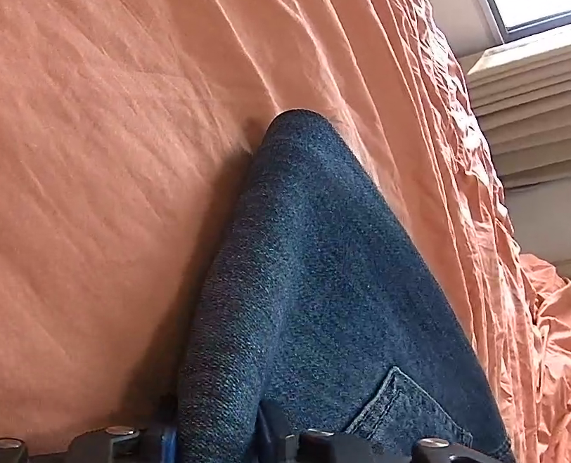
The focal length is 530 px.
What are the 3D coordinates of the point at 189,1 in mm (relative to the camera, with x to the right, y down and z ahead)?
(-36, -94, 195)

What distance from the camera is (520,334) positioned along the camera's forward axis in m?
0.913

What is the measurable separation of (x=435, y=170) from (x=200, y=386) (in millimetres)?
402

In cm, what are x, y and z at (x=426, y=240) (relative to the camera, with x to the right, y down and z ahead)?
(12.4, 0.6, 45.0)

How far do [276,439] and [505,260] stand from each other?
1013mm

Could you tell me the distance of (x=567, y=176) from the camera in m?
2.012

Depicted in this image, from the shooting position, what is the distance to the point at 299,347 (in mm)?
168

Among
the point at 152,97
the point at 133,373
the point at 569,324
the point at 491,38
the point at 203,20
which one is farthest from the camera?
the point at 491,38

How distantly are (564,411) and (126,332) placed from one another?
3.974 feet

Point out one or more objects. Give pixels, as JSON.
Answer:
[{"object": "back pocket", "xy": [406, 412]}]

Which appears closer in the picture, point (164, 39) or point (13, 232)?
point (13, 232)

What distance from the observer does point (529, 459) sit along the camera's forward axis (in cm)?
79.3

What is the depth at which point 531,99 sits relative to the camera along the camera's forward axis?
172.7cm

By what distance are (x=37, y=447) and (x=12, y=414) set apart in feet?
0.035

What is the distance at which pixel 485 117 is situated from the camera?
72.12 inches

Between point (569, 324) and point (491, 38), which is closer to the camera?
point (569, 324)

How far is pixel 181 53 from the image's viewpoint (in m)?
0.185

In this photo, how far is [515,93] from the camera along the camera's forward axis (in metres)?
1.719
